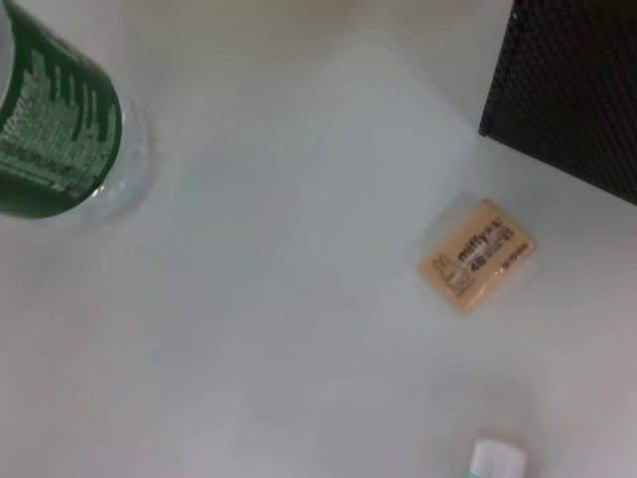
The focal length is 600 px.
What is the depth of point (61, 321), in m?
0.226
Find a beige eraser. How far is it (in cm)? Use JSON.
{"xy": [490, 246], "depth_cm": 19.4}
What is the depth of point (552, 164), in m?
0.203
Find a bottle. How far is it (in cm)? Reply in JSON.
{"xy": [74, 134], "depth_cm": 17.7}
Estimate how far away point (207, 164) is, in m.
0.225
